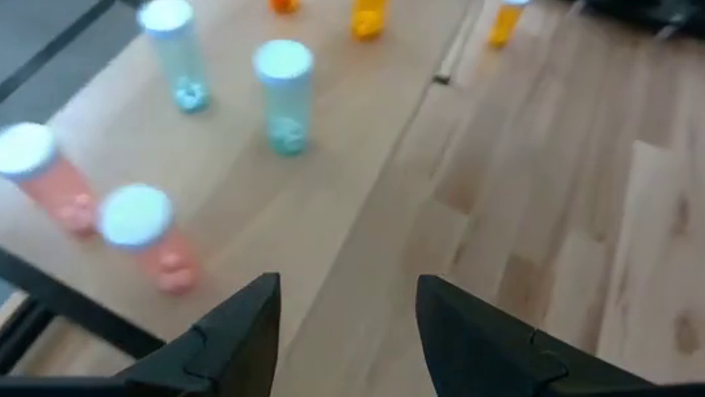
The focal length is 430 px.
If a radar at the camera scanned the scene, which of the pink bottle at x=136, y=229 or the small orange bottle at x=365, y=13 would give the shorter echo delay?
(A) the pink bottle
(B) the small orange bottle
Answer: (A)
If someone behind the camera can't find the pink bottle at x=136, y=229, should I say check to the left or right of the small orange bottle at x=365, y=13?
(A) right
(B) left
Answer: (B)
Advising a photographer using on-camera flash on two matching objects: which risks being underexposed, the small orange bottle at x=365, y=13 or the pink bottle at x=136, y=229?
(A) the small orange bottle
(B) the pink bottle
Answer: (A)
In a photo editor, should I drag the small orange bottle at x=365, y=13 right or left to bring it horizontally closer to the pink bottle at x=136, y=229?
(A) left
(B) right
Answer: (A)
